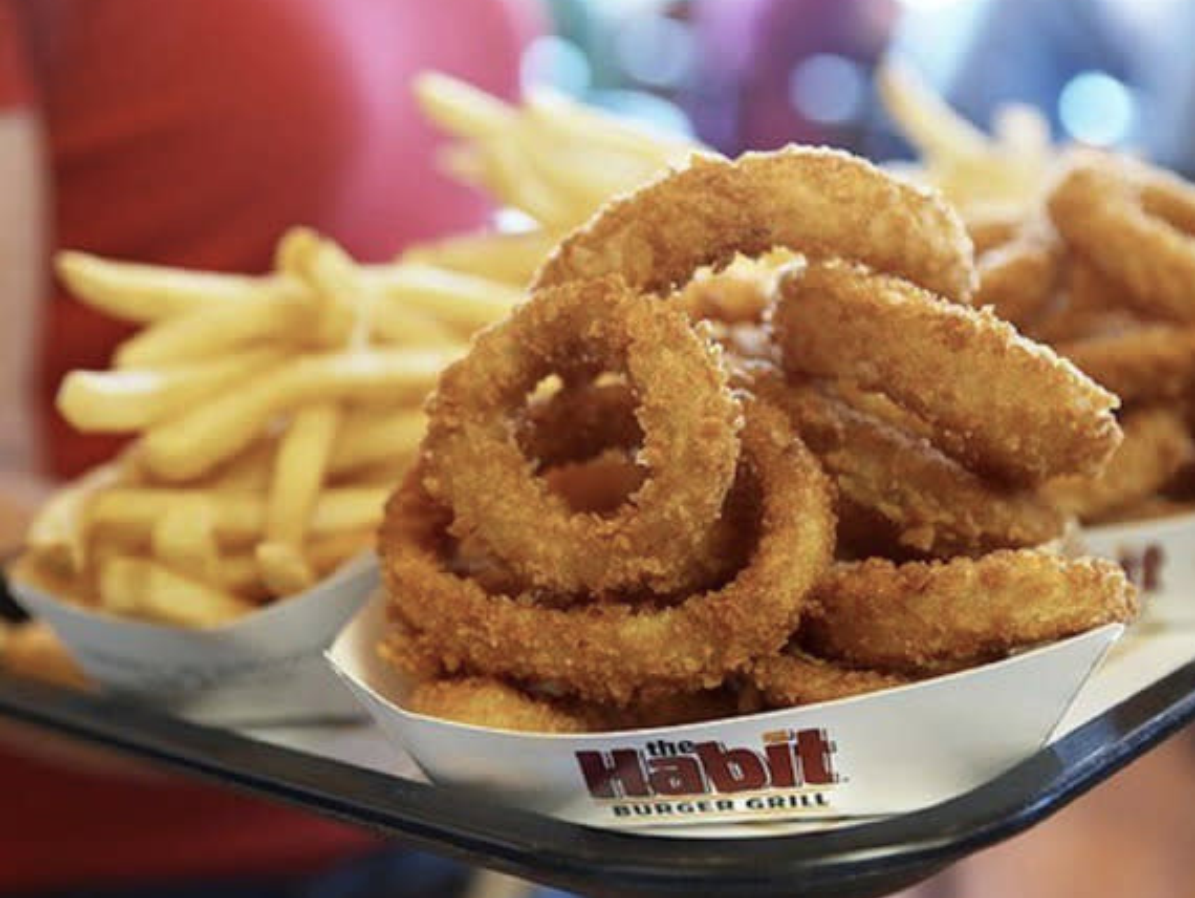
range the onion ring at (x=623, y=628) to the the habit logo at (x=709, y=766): 0.035 m
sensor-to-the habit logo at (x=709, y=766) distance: 0.487 m
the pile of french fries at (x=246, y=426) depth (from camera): 0.620 m
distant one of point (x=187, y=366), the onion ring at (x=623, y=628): point (x=187, y=366)
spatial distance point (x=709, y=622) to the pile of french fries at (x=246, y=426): 0.177 m
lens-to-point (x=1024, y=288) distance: 0.640 m
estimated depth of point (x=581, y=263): 0.518 m
